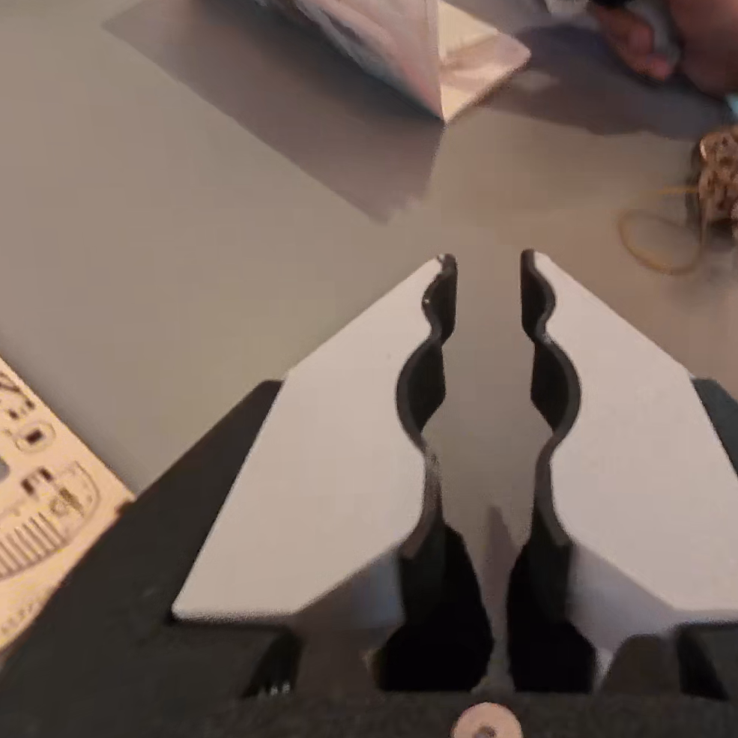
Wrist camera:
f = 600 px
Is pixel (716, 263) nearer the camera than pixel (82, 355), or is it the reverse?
Pixel (82, 355)
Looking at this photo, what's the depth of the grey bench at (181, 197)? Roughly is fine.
About 0.26m
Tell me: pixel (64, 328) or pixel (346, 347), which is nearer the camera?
Pixel (346, 347)
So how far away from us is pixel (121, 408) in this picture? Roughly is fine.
About 0.21m
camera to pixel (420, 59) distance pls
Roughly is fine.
About 0.24m
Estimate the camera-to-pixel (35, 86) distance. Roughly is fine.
About 0.28m
